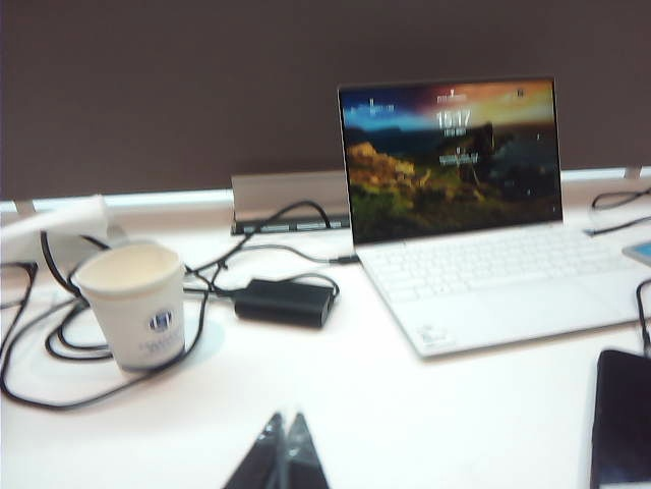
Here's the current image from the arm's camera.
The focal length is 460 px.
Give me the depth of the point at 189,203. 734 mm
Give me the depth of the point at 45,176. 684 mm
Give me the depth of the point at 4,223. 673 mm
